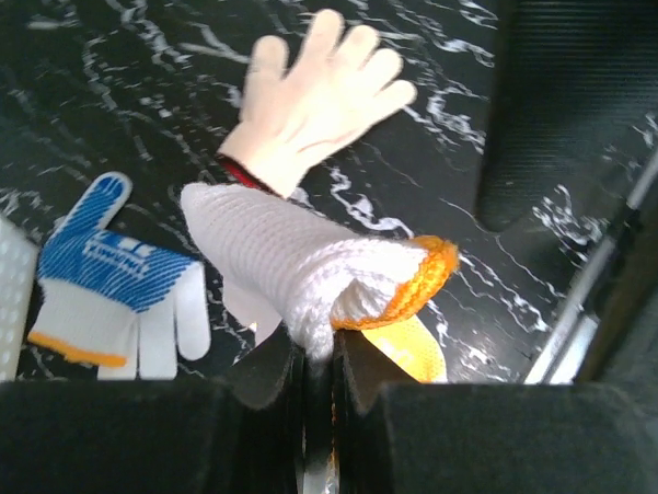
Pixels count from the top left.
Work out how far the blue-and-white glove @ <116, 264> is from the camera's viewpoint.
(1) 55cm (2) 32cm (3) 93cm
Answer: 2
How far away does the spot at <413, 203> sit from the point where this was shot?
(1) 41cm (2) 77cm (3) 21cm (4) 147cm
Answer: 1
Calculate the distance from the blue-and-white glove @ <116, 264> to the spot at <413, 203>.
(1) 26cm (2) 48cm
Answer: 1
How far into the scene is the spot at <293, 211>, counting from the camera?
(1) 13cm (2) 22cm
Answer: 1
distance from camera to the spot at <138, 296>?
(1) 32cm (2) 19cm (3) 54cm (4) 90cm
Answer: 1
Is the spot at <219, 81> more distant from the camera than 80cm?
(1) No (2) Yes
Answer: 1
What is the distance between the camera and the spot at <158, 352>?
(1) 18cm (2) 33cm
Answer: 2
